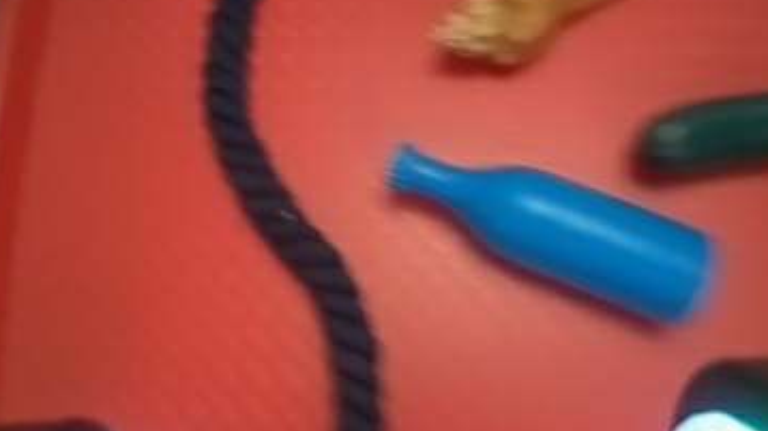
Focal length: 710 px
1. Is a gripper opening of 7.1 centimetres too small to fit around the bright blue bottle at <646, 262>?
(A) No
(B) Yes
(A) No
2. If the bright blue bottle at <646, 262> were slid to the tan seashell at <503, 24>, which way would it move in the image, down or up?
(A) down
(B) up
(B) up
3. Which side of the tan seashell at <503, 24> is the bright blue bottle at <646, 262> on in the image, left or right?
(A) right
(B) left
(A) right
